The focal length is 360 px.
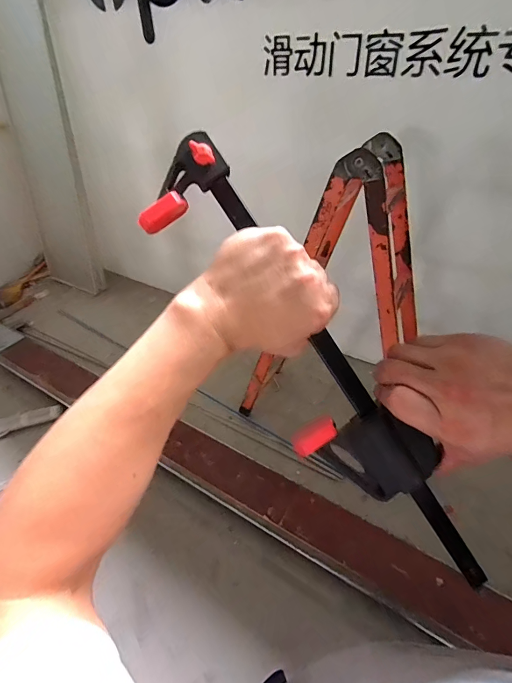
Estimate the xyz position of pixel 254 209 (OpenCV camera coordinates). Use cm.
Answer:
(-0.8, -88.4, 240.9)

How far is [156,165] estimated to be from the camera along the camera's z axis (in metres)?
2.506

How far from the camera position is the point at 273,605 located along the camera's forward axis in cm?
148.1

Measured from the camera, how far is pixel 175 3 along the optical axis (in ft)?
6.299

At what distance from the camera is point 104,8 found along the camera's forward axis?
210.3 centimetres

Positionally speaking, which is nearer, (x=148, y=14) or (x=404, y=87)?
(x=404, y=87)

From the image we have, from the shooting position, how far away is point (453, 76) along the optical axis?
145.8 cm

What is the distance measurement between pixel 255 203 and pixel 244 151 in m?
0.314

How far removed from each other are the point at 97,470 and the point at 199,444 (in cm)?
159.5

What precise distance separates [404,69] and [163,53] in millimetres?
1401

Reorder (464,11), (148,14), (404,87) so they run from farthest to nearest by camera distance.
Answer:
(148,14) → (404,87) → (464,11)

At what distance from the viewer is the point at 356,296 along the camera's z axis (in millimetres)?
2494

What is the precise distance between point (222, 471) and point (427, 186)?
1716 millimetres

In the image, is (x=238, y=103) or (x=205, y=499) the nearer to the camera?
(x=205, y=499)

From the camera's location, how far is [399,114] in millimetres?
1622

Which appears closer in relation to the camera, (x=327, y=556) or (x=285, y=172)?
(x=327, y=556)

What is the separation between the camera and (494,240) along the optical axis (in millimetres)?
1654

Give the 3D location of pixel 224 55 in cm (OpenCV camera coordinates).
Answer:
(-16.6, -152.5, 192.0)

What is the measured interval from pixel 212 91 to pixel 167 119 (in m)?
0.390

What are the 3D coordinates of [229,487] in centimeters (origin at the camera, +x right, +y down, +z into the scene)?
(-12.6, 68.7, 169.2)

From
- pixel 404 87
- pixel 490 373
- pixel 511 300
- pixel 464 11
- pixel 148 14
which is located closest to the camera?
pixel 490 373

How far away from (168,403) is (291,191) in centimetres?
217.6

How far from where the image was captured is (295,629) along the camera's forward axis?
1441mm
